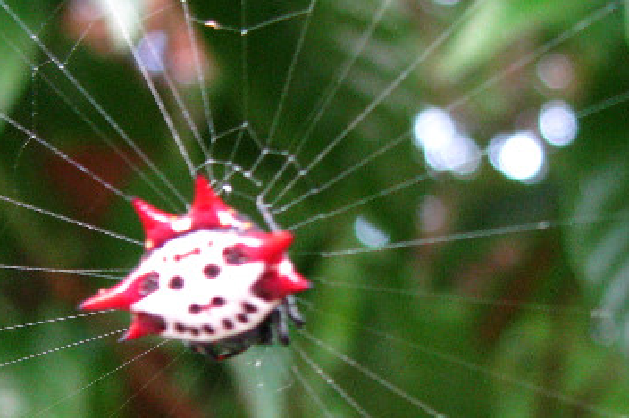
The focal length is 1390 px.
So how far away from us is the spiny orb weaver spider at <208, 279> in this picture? 71 mm.
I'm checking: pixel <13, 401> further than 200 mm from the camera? No.
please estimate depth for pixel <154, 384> 102 mm.
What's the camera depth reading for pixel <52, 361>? 93 mm.
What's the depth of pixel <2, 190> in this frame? 94 mm.
